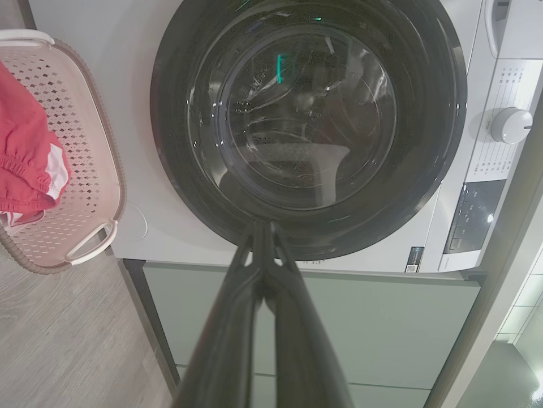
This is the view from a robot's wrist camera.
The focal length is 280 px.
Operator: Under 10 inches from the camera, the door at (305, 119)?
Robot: No.
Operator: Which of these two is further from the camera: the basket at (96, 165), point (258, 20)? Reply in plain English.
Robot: Measured from the camera, the farther of the basket at (96, 165) and point (258, 20) is the basket at (96, 165).
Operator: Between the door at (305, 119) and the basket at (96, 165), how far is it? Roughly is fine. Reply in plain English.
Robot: The basket at (96, 165) and the door at (305, 119) sit about 16 inches from each other.
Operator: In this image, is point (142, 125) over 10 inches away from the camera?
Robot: Yes.
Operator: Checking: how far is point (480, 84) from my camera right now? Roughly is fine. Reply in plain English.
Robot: Point (480, 84) has a depth from the camera of 17 inches.
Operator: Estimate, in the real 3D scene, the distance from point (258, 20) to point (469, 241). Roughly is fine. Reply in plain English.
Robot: The real-world distance between point (258, 20) and point (469, 241) is approximately 22 inches.
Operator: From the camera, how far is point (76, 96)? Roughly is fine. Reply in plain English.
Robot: Measured from the camera, point (76, 96) is 18 inches away.
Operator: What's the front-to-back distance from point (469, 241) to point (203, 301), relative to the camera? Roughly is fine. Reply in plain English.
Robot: Behind point (469, 241), at a greater camera distance, sits point (203, 301), by 7 inches.
